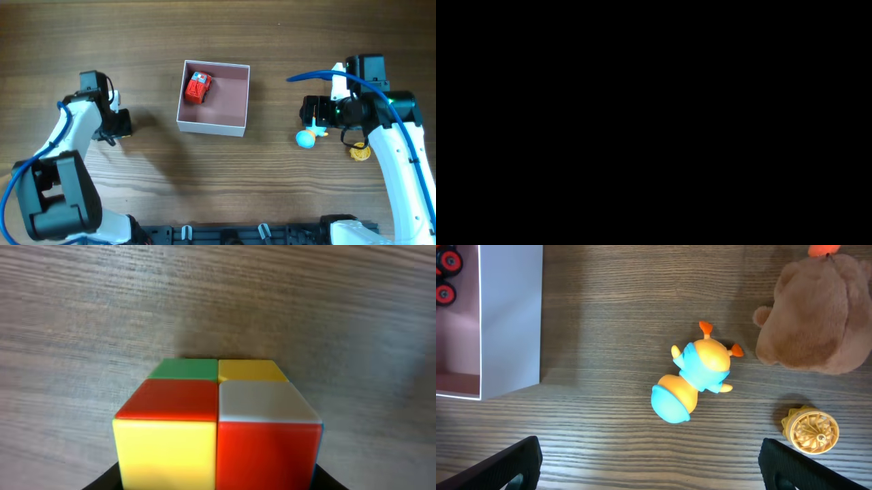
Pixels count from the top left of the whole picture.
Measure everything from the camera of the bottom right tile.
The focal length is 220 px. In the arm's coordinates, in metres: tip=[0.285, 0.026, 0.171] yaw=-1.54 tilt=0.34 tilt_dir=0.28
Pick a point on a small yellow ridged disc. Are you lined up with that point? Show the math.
Small yellow ridged disc: pixel (811, 430)
Spot straight below the gripper: (664, 386)
Error right in the image: about 0.162 m
Error up in the image: about -0.049 m
Image right, in the arm's axes = (cos(yaw), sin(yaw)) = (cos(-1.54), sin(-1.54)) = (0.031, -1.000)
Image up, in the arm's axes = (-sin(yaw), cos(yaw)) = (1.000, 0.031)
Move = error right * image right + error up * image up = 0.162 * (0.031, -1.000) + (-0.049) * (1.000, 0.031) = (-0.044, -0.164) m
Goal = tip + move = (0.285, 0.026) + (-0.044, -0.164) = (0.241, -0.138) m
Length of the move = sqrt((-0.044)^2 + (-0.164)^2) = 0.170 m
Lined up (within 0.02 m)? 0.170 >= 0.02, so no
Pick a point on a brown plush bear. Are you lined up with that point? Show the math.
Brown plush bear: pixel (821, 313)
Spot straight below the gripper: (664, 386)
Error right in the image: about 0.127 m
Error up in the image: about 0.069 m
Image right, in the arm's axes = (cos(yaw), sin(yaw)) = (cos(-1.54), sin(-1.54)) = (0.031, -1.000)
Image up, in the arm's axes = (-sin(yaw), cos(yaw)) = (1.000, 0.031)
Move = error right * image right + error up * image up = 0.127 * (0.031, -1.000) + 0.069 * (1.000, 0.031) = (0.073, -0.125) m
Goal = tip + move = (0.285, 0.026) + (0.073, -0.125) = (0.358, -0.099) m
Length of the move = sqrt(0.073^2 + (-0.125)^2) = 0.145 m
Lined up (within 0.02 m)? 0.145 >= 0.02, so no
